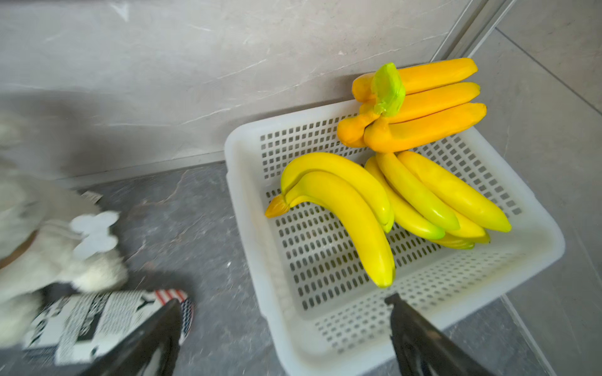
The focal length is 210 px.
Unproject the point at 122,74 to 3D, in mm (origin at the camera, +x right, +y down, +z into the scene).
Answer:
(-194, -123, 244)

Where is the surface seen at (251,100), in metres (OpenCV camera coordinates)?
(-0.058, -0.125, 0.321)

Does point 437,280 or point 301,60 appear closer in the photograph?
point 437,280

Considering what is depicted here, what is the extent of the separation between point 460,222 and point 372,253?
0.127 meters

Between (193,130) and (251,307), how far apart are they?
0.259m

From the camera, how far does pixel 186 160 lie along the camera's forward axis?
1.176ft

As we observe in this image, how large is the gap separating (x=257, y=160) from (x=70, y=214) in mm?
207

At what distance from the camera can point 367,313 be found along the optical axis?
0.237 meters

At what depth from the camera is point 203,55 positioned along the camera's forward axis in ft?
0.825

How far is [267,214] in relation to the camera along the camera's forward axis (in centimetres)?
30.5

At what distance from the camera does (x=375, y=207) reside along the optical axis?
0.250 metres

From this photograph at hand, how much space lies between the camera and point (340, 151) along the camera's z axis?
1.142ft

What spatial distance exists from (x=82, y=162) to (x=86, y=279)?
18.3cm

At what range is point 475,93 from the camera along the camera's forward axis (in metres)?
0.293

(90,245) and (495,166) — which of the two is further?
(495,166)

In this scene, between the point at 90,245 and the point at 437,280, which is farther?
the point at 437,280

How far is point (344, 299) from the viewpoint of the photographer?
11.13 inches

